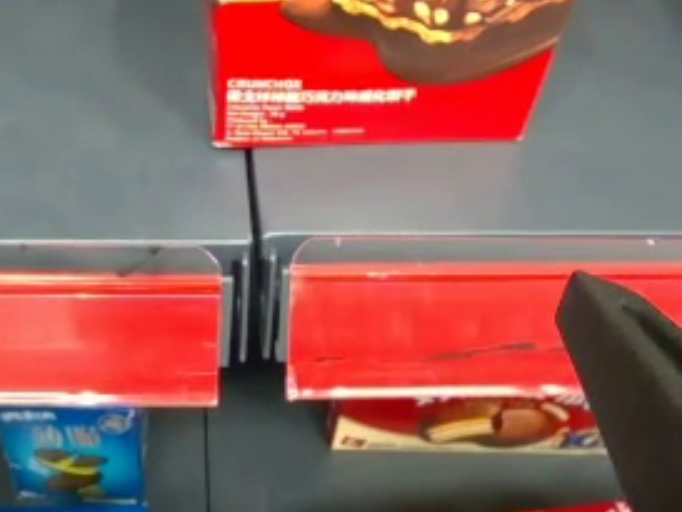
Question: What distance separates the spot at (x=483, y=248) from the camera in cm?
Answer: 23.7 cm

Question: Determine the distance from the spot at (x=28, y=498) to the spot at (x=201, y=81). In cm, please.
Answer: 41.4 cm

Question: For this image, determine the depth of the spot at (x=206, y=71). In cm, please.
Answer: 28.0 cm

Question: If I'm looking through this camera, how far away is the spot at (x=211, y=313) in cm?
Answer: 22.3 cm

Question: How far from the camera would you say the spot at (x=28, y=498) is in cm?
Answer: 56.2 cm

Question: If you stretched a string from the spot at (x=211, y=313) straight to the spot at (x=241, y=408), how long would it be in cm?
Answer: 44.7 cm

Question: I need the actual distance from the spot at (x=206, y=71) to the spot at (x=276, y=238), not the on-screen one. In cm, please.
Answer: 8.4 cm

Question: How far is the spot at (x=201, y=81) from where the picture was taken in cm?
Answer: 27.6 cm

